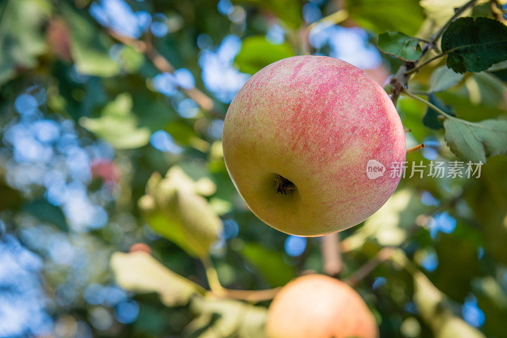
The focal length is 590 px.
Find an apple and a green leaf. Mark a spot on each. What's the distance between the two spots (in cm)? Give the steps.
Apple: pixel (313, 144), depth ~ 22.5 cm
Green leaf: pixel (151, 278), depth ~ 38.2 cm
Difference across the image ~ 12.0 cm
Depth difference = 38.2 - 22.5 = 15.7 cm
Distance = sqrt(difference across the image**2 + depth difference**2) = sqrt(12.0**2 + 15.7**2) = 19.8 cm
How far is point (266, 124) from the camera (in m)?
0.228
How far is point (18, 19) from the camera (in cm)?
39.9
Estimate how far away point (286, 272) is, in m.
0.434
